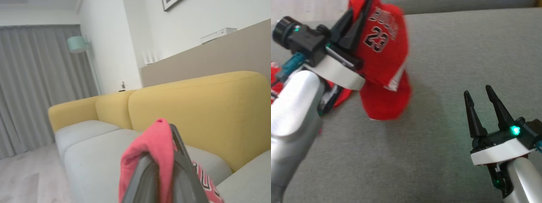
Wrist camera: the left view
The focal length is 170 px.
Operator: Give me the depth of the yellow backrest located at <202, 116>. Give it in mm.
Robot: Depth: 795mm.
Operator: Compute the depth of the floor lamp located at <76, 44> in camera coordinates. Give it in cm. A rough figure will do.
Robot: Maybe 302cm.
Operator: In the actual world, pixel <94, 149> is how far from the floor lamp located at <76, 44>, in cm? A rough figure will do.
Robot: Best guess: 236cm.
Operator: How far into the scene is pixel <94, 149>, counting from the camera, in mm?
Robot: 1119mm, roughly.
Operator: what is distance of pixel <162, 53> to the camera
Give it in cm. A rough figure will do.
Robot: Somewhere near 194cm.
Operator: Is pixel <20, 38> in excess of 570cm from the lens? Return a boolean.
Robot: false
